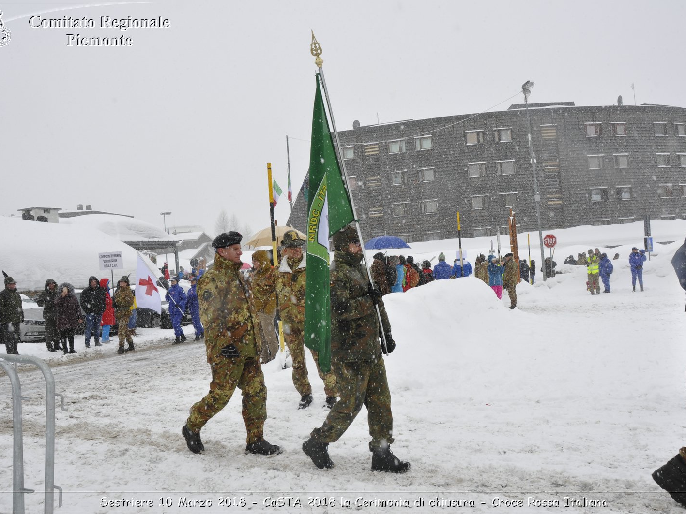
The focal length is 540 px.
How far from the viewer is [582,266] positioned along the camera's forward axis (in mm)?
27849

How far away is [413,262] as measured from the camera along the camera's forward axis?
16.7m

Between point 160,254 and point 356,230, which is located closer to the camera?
point 356,230

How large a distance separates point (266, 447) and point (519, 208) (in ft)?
146

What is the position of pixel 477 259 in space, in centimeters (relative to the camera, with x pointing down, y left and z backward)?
(11, -519, -2064)

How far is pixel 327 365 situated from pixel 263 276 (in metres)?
2.58

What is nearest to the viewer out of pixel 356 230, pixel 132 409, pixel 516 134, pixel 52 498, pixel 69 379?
pixel 52 498

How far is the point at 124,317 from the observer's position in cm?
1385

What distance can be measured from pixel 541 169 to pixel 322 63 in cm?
4543

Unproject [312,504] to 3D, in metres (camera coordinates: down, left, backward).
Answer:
(1.65, 0.20, -3.60)

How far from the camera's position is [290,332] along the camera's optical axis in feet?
20.2

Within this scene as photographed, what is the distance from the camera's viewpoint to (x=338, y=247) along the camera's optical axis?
14.3 feet

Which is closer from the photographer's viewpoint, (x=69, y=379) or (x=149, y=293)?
(x=69, y=379)

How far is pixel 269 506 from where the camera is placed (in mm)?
3617

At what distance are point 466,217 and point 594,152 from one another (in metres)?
12.8

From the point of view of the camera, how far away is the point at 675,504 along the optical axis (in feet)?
10.7

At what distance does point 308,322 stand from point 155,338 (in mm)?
13666

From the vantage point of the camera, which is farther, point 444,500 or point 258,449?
point 258,449

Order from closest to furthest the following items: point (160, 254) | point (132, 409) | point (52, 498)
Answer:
1. point (52, 498)
2. point (132, 409)
3. point (160, 254)

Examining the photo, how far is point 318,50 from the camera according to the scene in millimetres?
4439

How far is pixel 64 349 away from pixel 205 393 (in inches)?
332

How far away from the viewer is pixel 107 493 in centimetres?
395

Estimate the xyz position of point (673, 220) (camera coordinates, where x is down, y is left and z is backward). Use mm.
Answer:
(-3260, -29265, -47138)
